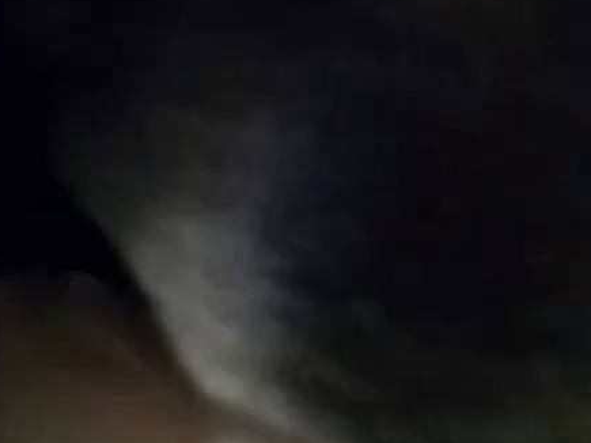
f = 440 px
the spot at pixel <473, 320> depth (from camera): 5 centimetres
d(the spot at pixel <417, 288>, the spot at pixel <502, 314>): 1 centimetre
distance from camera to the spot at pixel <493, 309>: 5 centimetres
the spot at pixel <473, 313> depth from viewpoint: 5 centimetres
